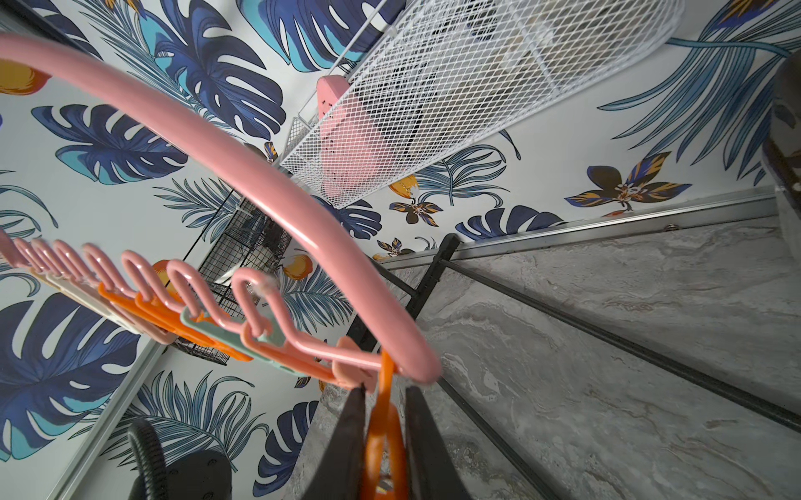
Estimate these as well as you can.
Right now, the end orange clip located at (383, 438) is 0.9 inches from the gripper tips.
